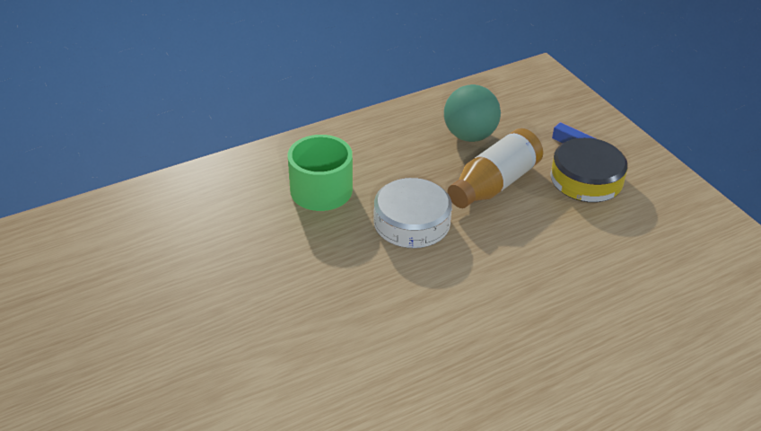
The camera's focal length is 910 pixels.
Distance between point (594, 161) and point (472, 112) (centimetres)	15.3cm
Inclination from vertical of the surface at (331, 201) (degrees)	0 degrees
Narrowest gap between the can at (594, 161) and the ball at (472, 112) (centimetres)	7.9cm
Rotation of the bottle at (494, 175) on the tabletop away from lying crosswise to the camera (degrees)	46 degrees
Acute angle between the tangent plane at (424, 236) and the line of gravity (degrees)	0 degrees
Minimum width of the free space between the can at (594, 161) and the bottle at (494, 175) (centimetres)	1.2cm
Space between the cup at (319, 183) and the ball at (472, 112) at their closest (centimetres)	13.9cm
